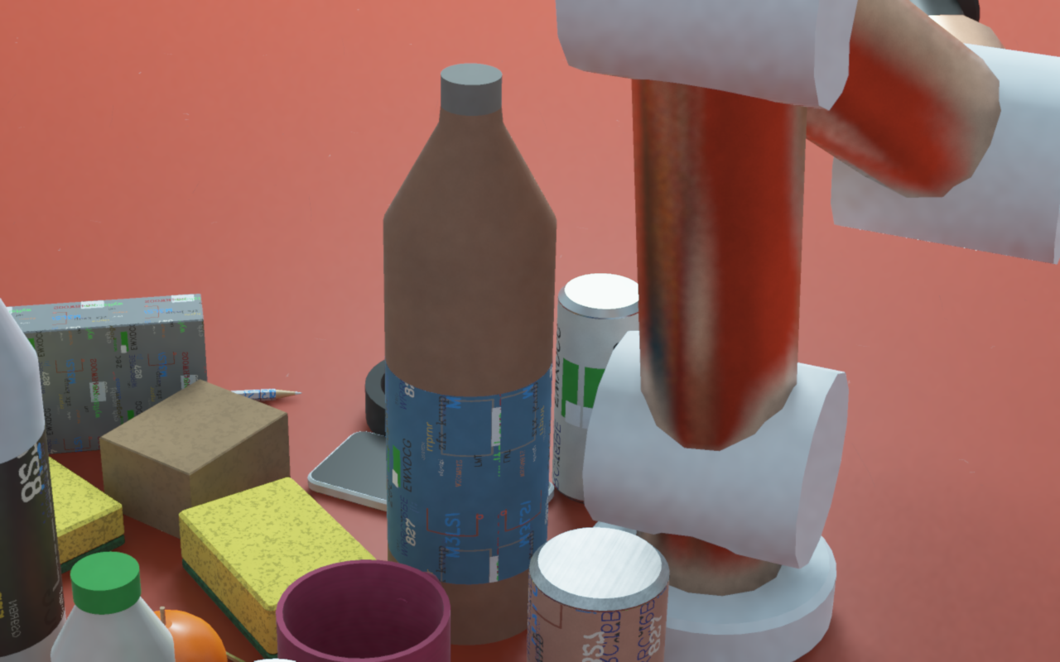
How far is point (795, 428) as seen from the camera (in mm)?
991

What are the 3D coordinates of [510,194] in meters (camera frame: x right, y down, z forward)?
(-0.010, -0.067, 0.962)

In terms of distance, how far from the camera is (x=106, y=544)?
1.130 m

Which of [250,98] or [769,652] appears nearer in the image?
[769,652]

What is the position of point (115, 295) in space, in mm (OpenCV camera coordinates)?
(-299, -25, 1420)

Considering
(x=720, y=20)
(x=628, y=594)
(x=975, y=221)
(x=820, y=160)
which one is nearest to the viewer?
(x=720, y=20)

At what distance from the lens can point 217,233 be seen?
1.517 meters

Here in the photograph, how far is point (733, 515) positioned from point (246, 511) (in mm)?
282

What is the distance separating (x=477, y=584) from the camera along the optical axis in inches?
41.17

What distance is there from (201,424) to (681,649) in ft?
1.067

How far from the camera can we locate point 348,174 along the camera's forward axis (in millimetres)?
1624

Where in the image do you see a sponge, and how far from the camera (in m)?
(260,552), 1.071 m

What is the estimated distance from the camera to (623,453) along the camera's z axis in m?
1.017

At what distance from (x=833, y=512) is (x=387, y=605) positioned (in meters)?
0.351

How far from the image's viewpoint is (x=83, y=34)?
6.267 ft

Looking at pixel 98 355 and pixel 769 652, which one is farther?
pixel 98 355

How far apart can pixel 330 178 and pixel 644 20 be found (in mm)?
806

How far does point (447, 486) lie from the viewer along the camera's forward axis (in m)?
1.017
